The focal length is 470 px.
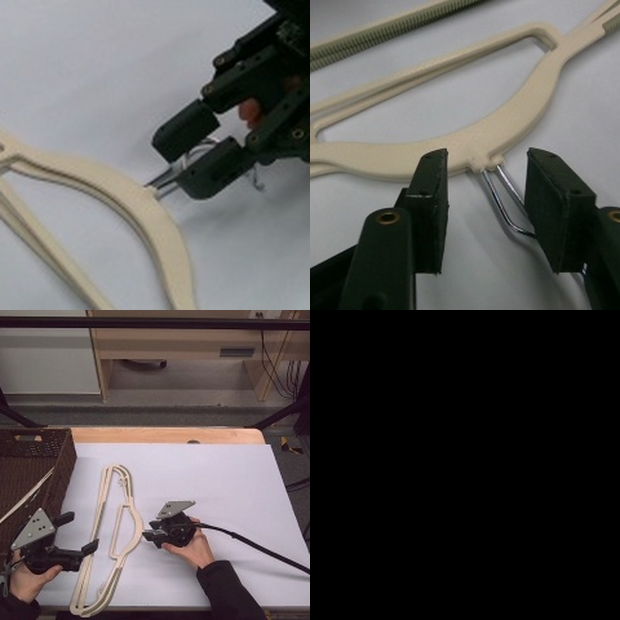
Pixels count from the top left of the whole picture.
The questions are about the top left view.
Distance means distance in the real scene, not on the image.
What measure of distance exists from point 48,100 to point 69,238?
5.00 inches

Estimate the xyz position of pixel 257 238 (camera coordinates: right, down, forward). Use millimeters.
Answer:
(56, 47, 279)

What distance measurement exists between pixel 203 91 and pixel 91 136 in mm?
83

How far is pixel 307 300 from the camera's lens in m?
0.255

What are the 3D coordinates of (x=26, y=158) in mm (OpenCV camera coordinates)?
(-81, 2, 288)

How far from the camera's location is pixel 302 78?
26.6 cm

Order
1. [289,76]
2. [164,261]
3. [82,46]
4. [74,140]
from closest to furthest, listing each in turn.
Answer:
[164,261], [289,76], [74,140], [82,46]

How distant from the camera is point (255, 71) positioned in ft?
0.915

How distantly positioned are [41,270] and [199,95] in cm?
19.9

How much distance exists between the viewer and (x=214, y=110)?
29.0cm

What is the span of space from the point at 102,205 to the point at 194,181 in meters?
0.057

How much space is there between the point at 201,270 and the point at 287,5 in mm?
144

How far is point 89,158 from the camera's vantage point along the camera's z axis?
303 mm

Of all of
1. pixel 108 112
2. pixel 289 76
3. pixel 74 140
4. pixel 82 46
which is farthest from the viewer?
pixel 82 46

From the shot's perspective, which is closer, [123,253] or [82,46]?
[123,253]

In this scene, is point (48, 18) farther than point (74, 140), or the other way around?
point (48, 18)

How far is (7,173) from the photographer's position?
282mm

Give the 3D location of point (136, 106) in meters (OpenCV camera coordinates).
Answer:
(-0.015, -0.037, 0.353)

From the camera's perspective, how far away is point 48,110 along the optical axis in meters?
0.333

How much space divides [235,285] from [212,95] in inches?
4.26

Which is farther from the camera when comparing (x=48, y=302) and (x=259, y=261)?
(x=259, y=261)

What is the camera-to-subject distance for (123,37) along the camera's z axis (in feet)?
1.405

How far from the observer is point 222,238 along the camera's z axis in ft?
0.901
